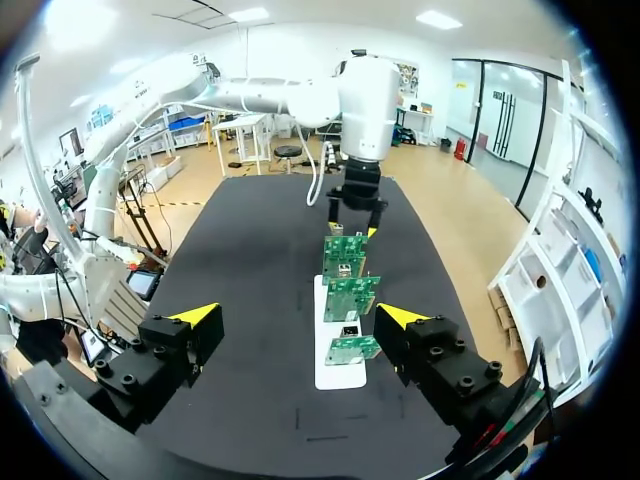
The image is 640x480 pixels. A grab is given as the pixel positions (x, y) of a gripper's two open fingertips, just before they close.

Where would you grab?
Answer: [[321, 279], [385, 291]]

